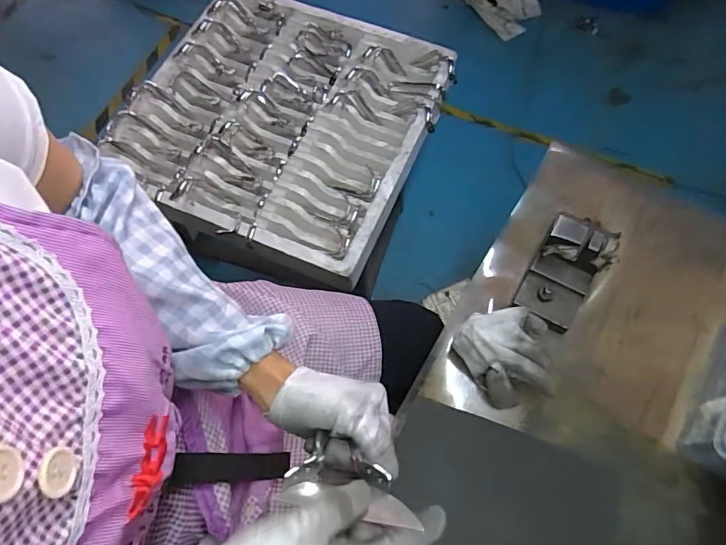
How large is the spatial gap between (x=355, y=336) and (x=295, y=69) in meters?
0.670

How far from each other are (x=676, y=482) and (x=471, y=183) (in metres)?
1.212

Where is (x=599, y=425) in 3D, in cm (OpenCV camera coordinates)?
(23.5, 15.2, 46.5)

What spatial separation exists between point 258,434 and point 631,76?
6.466 ft

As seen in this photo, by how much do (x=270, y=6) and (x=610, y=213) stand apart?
87.2 cm

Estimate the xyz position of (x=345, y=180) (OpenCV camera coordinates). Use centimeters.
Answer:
(-3.4, -17.6, 89.8)

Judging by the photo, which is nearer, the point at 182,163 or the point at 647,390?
the point at 647,390

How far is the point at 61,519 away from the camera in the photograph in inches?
7.91

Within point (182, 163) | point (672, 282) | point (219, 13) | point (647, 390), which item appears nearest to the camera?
point (647, 390)

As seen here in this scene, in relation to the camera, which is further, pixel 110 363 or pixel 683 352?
pixel 683 352

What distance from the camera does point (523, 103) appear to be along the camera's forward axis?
188.9cm

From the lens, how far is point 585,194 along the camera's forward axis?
21.84 inches

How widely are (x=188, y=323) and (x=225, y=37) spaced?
0.886 metres

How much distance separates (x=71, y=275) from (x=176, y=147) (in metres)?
0.798

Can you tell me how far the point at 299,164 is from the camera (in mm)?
882

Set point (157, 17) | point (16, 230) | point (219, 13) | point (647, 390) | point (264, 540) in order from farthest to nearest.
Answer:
point (157, 17) → point (219, 13) → point (647, 390) → point (264, 540) → point (16, 230)

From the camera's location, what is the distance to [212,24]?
1017 millimetres

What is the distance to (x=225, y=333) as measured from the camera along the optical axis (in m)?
0.359

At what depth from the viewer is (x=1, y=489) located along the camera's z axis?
167 millimetres

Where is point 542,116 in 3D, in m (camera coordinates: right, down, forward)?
(0.723, -0.627, 1.881)

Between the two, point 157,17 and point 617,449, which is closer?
point 617,449

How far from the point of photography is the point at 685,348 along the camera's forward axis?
0.509 m

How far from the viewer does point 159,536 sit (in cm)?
37.3
